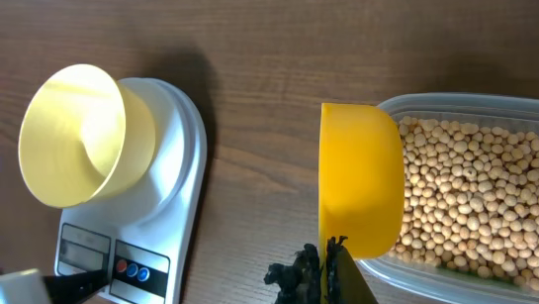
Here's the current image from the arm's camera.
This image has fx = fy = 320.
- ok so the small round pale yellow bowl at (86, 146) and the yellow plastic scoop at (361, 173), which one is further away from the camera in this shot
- The small round pale yellow bowl
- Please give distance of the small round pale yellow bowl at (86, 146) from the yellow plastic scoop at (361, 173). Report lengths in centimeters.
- Approximately 30.8 centimeters
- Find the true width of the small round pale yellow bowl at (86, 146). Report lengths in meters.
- Approximately 0.117 meters
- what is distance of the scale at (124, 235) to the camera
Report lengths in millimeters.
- Approximately 307 millimeters
